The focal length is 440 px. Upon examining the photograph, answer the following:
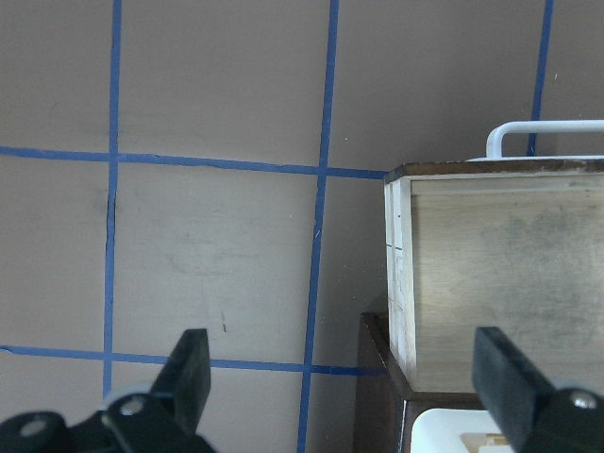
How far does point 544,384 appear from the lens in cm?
10.8

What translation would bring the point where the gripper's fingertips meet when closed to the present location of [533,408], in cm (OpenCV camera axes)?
(4.2, 0.5, -5.4)

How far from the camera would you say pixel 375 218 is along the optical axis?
1.681 feet

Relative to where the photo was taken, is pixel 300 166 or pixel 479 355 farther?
pixel 300 166

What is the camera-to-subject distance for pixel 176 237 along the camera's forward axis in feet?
1.672

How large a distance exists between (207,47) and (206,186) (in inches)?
6.05

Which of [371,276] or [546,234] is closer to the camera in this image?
[546,234]

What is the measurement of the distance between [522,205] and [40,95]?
518mm

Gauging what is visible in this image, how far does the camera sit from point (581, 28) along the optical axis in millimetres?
496

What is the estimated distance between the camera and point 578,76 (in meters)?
0.501

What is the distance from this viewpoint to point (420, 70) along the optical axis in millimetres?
497

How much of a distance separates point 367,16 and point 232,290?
13.62 inches

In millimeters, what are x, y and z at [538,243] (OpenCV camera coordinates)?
(207, 17, 398)

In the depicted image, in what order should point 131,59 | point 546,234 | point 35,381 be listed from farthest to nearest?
point 35,381 > point 131,59 > point 546,234

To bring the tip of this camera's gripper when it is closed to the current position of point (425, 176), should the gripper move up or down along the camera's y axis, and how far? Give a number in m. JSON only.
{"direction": "up", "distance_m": 0.076}

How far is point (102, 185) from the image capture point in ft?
1.648

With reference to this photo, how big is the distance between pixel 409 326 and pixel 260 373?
237mm

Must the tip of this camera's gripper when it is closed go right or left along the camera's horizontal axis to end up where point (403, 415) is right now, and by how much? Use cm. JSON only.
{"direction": "right", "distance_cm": 5.6}

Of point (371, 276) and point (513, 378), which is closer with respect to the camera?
point (513, 378)

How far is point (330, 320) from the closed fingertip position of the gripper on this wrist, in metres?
0.371

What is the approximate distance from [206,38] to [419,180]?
29.9 centimetres

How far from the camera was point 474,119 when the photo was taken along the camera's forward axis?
0.504 metres

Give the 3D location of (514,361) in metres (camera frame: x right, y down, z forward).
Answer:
(0.054, 0.036, 0.117)

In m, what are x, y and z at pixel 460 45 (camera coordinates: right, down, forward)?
(0.169, -0.202, 0.495)

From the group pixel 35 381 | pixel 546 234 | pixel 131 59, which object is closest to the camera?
pixel 546 234

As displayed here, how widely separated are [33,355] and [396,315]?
0.431 m

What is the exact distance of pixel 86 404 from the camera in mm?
527
